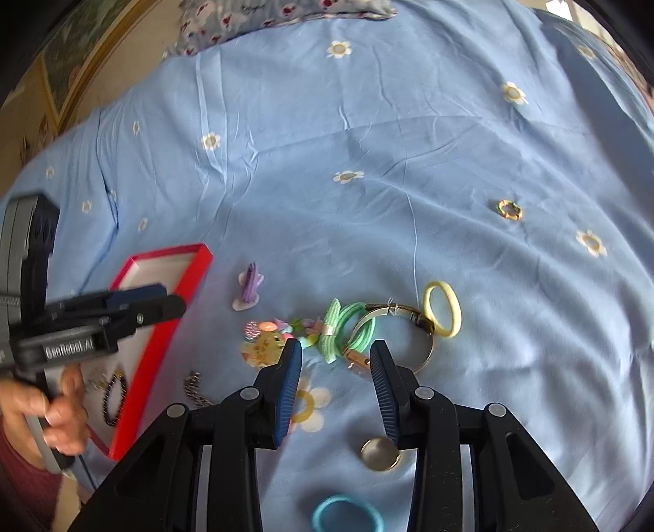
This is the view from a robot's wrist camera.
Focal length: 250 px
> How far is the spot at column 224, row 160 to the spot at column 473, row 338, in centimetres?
52.6
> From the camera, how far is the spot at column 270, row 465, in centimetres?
12.7
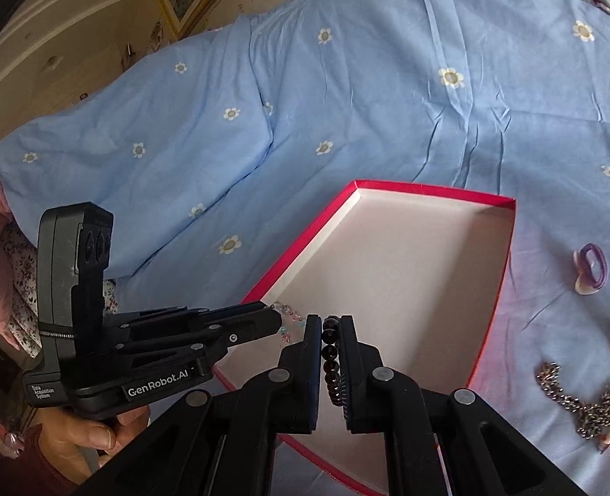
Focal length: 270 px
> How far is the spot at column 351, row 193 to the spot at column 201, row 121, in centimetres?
60.2
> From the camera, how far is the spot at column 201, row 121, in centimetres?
70.2
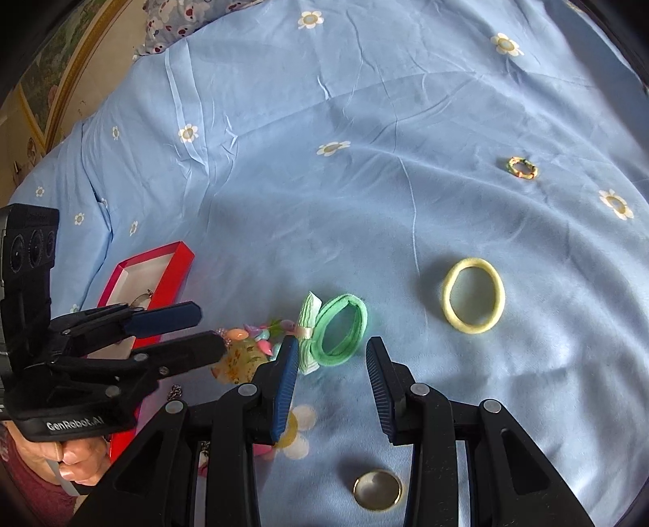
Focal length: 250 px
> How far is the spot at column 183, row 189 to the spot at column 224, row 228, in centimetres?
25.5
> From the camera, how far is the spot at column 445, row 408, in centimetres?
6.6
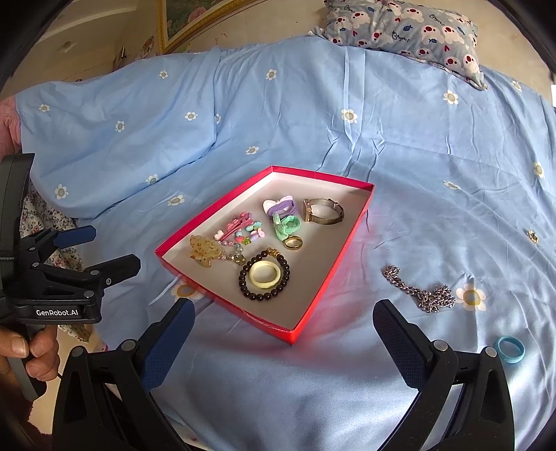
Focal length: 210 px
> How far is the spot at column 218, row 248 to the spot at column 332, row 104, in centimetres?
52.0
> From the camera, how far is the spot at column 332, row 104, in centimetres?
51.1
